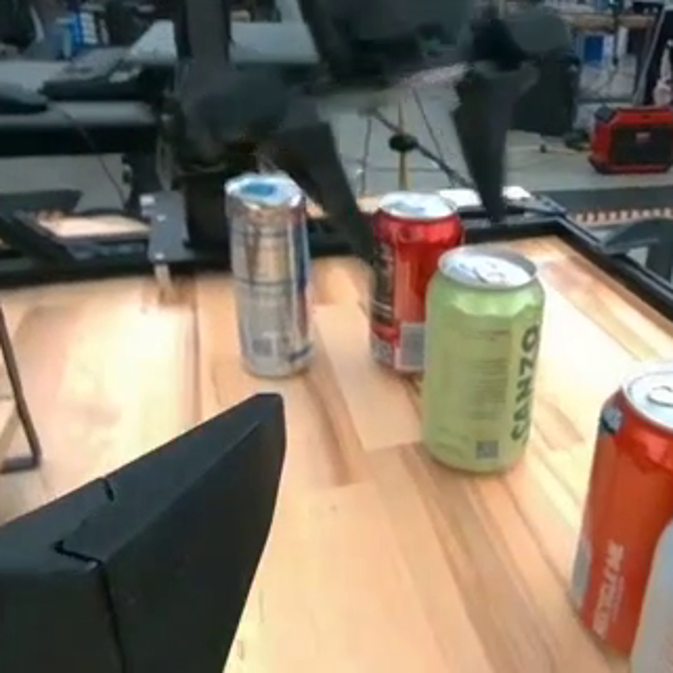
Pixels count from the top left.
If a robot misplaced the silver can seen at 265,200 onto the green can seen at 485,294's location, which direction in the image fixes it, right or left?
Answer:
left
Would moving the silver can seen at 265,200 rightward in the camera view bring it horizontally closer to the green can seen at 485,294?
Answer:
yes
